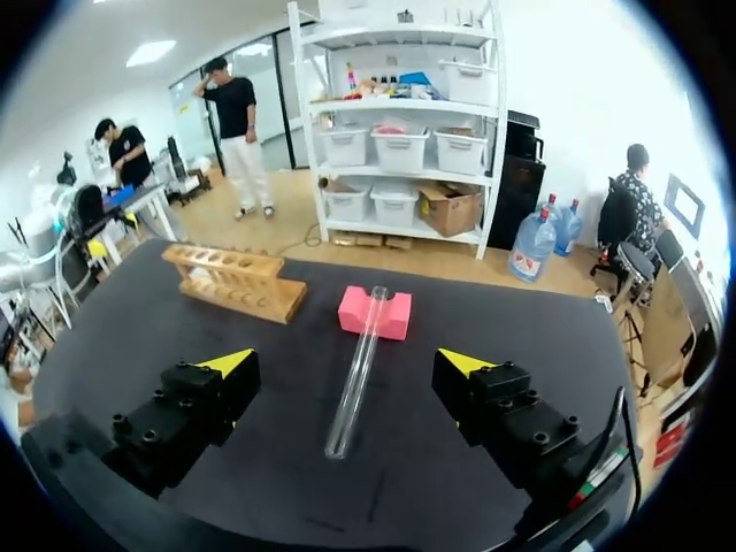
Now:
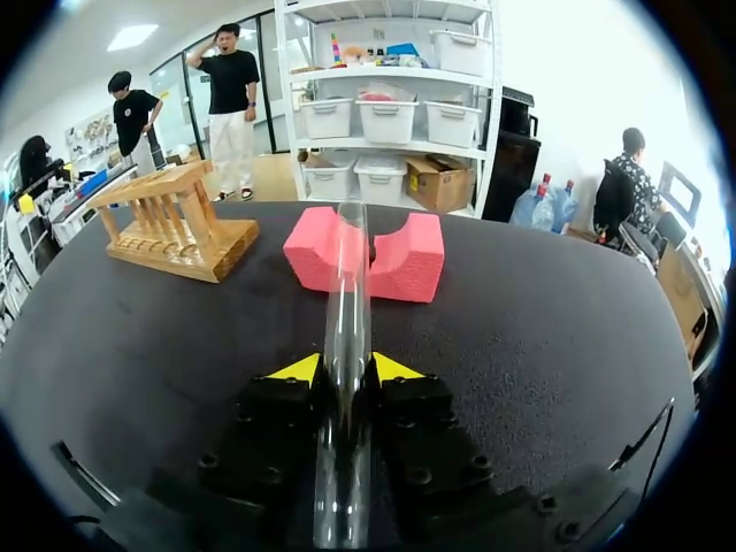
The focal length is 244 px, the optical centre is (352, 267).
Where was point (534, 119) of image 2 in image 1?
[539, 141]
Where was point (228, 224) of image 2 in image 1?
[286, 283]
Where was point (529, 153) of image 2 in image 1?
[534, 174]
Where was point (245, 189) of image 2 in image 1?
[267, 207]
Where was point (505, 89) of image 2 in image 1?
[511, 113]
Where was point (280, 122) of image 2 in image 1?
[298, 136]
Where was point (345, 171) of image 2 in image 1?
[362, 197]
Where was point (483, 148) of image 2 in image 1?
[489, 175]
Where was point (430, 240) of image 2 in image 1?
[404, 310]
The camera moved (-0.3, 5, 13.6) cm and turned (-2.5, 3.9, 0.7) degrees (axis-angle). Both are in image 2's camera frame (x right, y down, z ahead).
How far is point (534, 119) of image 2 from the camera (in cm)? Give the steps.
Match in image 1: (539, 141)
Lens distortion: too large to triangulate
Depth ≈ 102.2 cm
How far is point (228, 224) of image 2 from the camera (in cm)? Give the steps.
Match in image 1: (286, 283)
Lens distortion: too large to triangulate
Depth ≈ 20.1 cm
